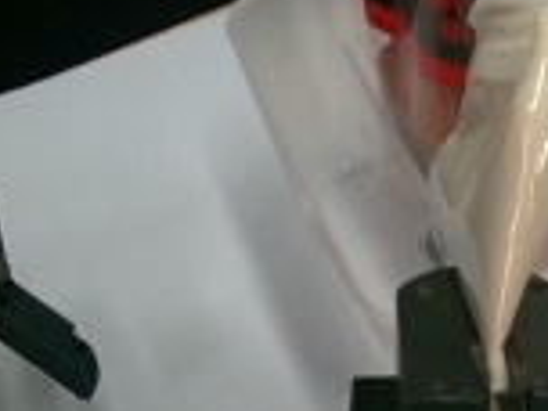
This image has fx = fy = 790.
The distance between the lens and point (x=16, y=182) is 42.5 centimeters.
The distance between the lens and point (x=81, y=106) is 45.6 centimeters.
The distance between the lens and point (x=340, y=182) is 35.2 centimeters.
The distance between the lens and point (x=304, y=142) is 34.2 centimeters.
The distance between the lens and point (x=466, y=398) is 7.5 centimeters.
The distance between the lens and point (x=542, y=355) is 8.0 centimeters.
